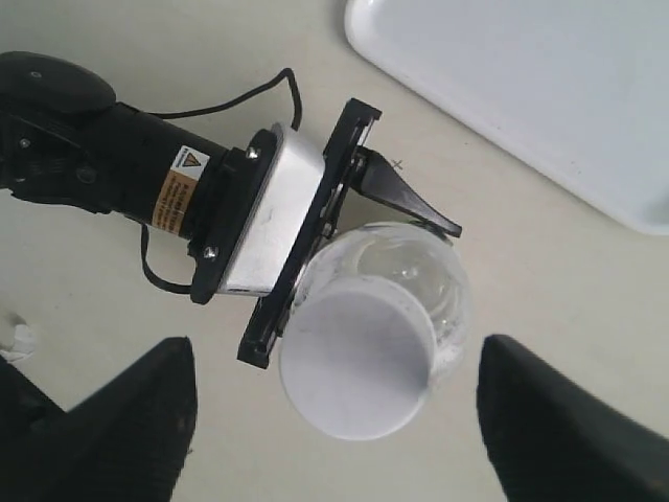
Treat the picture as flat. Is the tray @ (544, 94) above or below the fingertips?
In the picture, the tray @ (544, 94) is above the fingertips.
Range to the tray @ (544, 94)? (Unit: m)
The tray @ (544, 94) is at a depth of 0.331 m.
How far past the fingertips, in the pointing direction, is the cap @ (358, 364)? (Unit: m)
Looking down the gripper's axis, the fingertips are behind the cap @ (358, 364) by 0.006 m.
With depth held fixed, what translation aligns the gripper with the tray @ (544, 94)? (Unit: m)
The sideways and vertical offset from the gripper's axis to the tray @ (544, 94) is 0.136 m to the right and 0.040 m up.
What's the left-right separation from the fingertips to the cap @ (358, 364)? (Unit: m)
For the fingers to line up with the cap @ (358, 364), the hand should shift 0.005 m to the right.
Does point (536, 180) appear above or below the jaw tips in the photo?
Point (536, 180) appears above the jaw tips in the photo.
